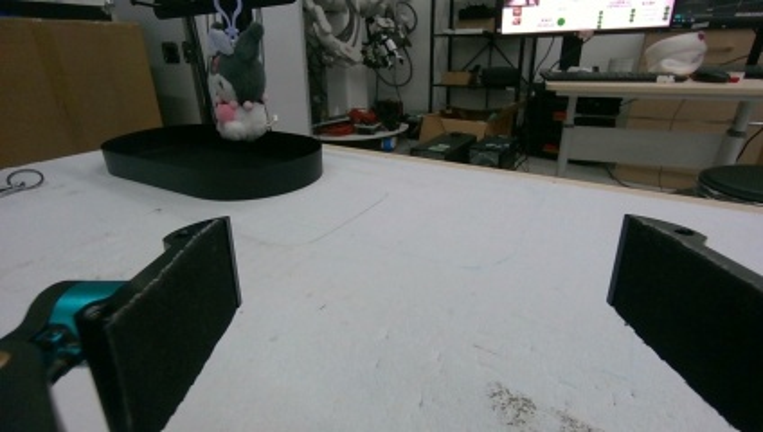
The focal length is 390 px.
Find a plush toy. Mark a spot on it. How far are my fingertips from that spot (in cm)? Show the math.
Where the fingertips would meet: pixel (412, 238), depth ≈ 11.2 cm
Plush toy: pixel (236, 69), depth ≈ 43.5 cm
Forward = object depth − fingertip depth = 43.5 − 11.2 = 32.3 cm
Right of the fingertips ≈ -17.1 cm
Down from the fingertips ≈ -16.9 cm
Straight-line distance = √(forward² + right² + down²) = √(32.3² + (-17.1)² + (-16.9)²) = 40.3 cm
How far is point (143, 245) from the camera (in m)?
0.289
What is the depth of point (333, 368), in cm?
17.7
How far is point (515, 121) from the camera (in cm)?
275.3
